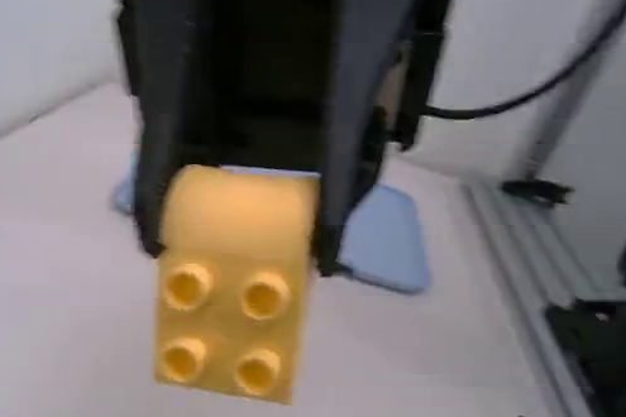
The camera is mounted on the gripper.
### What's the camera's distance to the yellow block at (233,228)? [mm] Return JSON.
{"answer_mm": 99}

### how wide the yellow block at (233,228) is? [mm] Return JSON.
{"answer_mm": 31}

### Measure the width of the orange-yellow brick at (233,336) from the image. [mm] Return JSON.
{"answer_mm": 31}

### What length does the yellow block at (233,228) have? [mm] Return JSON.
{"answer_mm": 46}

### Tell me the actual length of the orange-yellow brick at (233,336). [mm] Return JSON.
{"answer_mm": 46}

